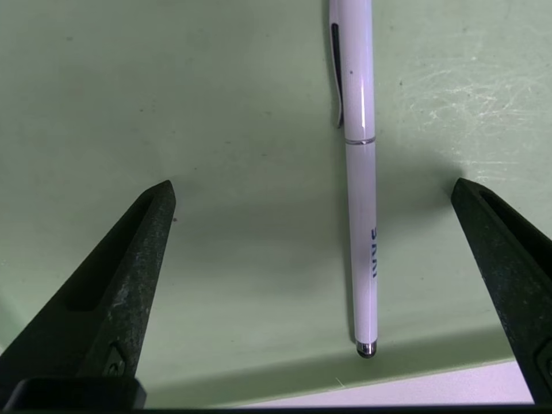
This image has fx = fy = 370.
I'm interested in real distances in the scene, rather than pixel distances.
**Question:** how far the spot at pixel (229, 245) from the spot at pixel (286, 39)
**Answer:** approx. 7.4cm

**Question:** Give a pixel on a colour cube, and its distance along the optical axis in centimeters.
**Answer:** I can't see the colour cube here.

